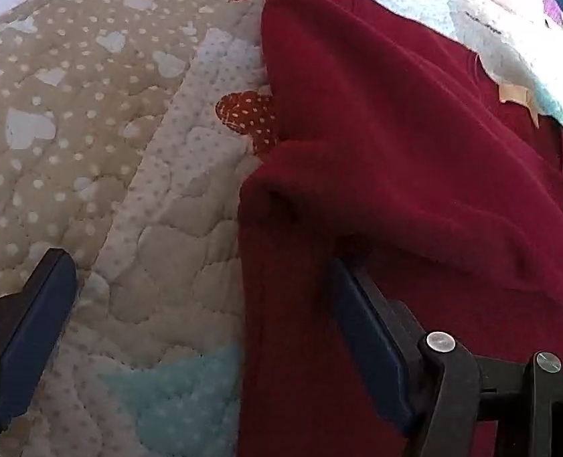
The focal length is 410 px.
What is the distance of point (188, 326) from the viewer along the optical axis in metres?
0.112

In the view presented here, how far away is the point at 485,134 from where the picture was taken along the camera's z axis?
0.464 ft

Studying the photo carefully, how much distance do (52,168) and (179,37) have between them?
0.086 m

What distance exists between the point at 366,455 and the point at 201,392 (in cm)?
5.3

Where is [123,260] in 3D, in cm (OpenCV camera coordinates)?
(-4.4, 1.0, 11.1)

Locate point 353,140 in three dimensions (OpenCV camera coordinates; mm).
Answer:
(23, -27, 129)

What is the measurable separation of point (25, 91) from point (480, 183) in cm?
16.4

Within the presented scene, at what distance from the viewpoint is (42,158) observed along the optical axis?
109 millimetres

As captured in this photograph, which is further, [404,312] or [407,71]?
[407,71]

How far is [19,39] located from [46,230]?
8.1 centimetres

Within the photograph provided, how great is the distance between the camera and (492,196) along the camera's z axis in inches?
5.48

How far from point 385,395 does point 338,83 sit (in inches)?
4.19

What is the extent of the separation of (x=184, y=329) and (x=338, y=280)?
0.145ft

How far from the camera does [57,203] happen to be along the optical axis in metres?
0.107

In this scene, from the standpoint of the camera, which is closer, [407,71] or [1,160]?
[1,160]

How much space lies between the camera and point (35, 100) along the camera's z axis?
0.377 feet

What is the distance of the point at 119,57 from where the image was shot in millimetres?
139

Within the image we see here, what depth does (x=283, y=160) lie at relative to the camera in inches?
4.92

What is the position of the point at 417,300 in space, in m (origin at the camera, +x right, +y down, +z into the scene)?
(0.048, 0.026, 0.139)

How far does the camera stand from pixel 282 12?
6.45 inches
